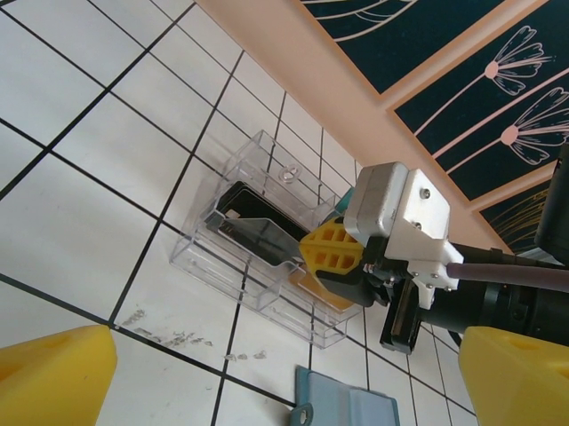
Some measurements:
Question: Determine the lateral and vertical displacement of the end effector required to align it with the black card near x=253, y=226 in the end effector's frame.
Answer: left 28 mm, down 75 mm

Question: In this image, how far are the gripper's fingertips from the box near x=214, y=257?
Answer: 248 mm

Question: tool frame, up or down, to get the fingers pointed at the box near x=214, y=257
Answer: down

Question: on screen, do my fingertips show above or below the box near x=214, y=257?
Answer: below

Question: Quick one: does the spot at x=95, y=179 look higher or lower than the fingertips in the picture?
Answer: higher

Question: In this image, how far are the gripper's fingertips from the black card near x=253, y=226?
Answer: 220 mm

